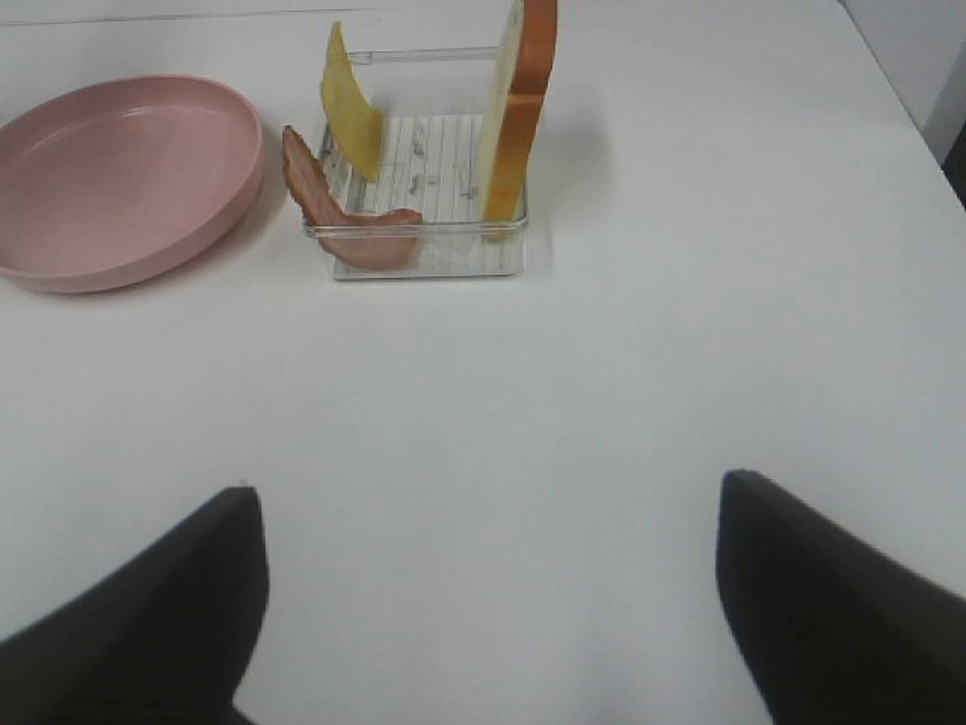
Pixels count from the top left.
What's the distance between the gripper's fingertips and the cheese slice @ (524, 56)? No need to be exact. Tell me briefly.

34cm away.

